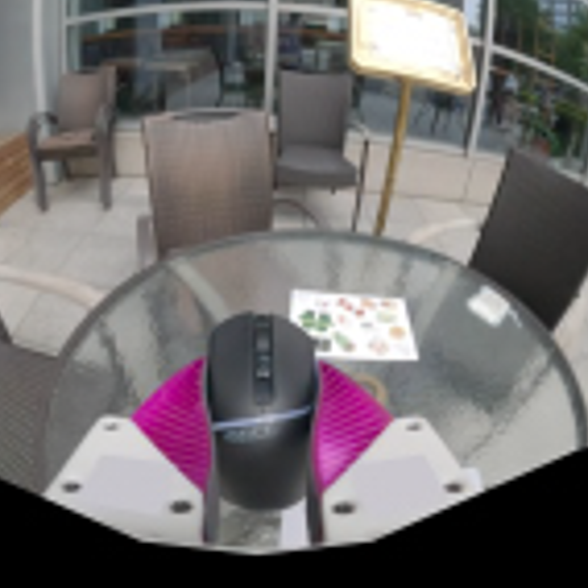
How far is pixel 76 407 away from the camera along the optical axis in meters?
0.428

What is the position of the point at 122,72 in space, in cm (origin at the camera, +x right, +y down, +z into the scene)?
(-146.3, -185.3, 241.8)

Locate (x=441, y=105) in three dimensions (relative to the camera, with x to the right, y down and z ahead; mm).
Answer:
(1318, -1542, 2629)

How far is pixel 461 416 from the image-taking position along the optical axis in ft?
1.597

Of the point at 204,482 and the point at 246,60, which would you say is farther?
the point at 246,60

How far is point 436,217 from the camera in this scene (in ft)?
8.968

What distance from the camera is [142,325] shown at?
0.571m

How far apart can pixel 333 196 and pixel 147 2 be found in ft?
7.461

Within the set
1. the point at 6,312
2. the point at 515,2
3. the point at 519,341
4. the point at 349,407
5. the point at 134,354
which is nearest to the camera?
the point at 349,407

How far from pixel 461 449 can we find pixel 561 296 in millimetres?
944

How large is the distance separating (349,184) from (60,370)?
1.923 metres

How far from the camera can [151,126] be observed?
44.62 inches

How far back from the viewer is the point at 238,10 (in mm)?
2110

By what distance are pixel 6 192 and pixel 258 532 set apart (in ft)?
10.171

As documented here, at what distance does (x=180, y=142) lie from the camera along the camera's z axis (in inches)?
47.47

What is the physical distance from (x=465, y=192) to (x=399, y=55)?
7.965 ft

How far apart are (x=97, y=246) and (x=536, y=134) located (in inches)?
151.66

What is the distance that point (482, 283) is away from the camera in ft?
2.439

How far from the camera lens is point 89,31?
2122 millimetres

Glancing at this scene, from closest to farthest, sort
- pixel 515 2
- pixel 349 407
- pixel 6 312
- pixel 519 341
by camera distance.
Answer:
pixel 349 407
pixel 519 341
pixel 6 312
pixel 515 2

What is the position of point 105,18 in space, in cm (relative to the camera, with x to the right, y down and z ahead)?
(-156.6, -225.6, 206.7)

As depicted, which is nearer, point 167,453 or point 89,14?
point 167,453
